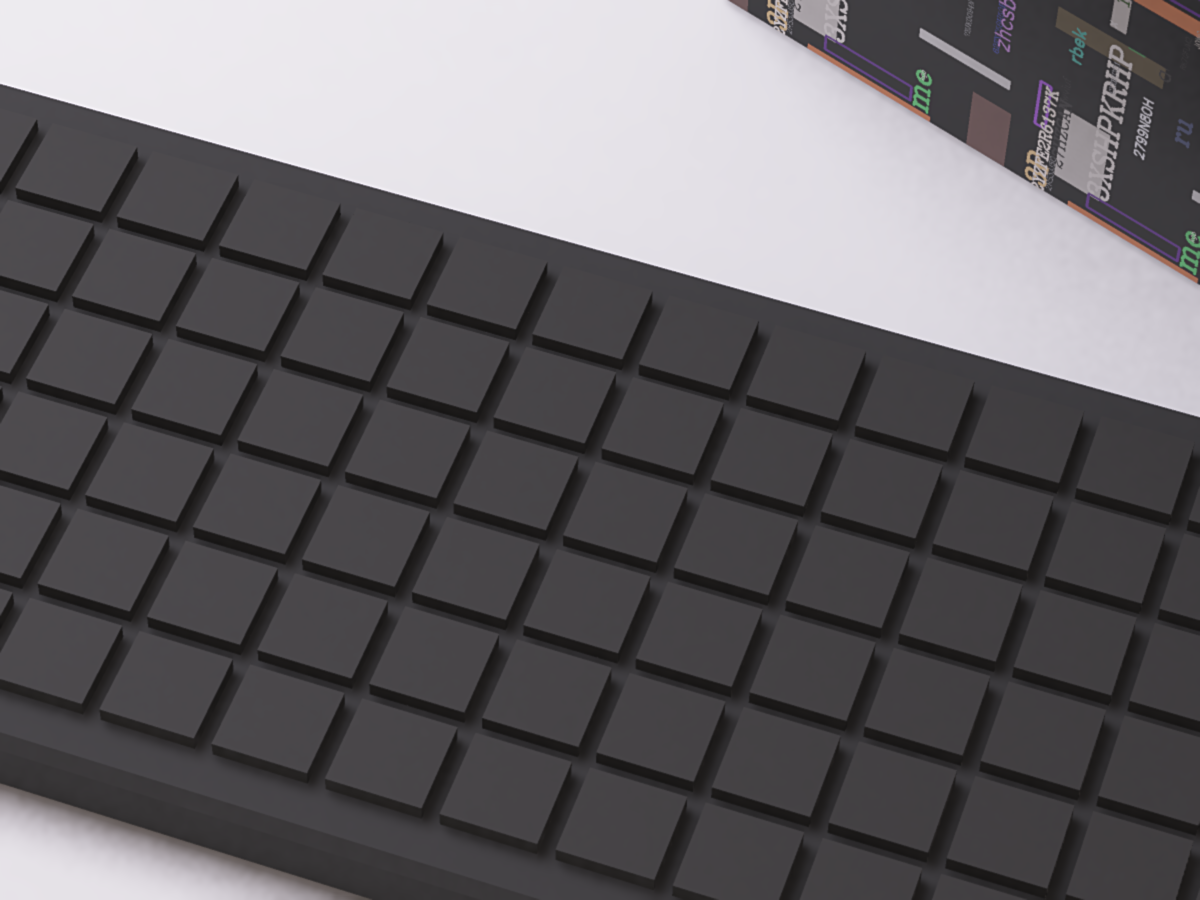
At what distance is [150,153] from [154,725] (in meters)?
0.123

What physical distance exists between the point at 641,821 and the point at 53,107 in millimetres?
182

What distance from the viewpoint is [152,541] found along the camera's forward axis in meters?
0.670

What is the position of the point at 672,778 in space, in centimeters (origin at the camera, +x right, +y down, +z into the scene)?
(1.1, 5.1, 64.5)

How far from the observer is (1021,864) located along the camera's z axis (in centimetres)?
63.6

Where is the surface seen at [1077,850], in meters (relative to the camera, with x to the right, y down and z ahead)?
(0.074, 0.062, 0.641)

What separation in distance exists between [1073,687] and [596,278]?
112 millimetres

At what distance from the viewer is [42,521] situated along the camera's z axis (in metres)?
0.672

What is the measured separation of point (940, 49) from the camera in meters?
0.736

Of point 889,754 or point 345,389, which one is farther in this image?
point 345,389

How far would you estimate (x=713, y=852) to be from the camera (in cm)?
63.6

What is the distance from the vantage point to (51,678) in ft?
2.144

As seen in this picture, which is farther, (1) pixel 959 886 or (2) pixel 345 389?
(2) pixel 345 389

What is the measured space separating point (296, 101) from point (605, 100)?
0.056 metres

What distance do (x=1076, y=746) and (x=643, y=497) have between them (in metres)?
0.083

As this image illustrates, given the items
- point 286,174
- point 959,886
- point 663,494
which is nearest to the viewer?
point 959,886

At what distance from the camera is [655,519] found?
67.5 cm

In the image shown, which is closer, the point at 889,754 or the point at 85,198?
the point at 889,754

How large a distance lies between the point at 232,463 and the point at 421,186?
83mm

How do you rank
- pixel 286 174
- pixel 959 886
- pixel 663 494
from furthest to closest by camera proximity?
pixel 286 174 > pixel 663 494 > pixel 959 886

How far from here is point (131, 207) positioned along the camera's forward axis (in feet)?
2.342

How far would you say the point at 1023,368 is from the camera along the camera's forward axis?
701 mm

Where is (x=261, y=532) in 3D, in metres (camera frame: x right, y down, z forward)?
(-0.055, 0.013, 0.672)
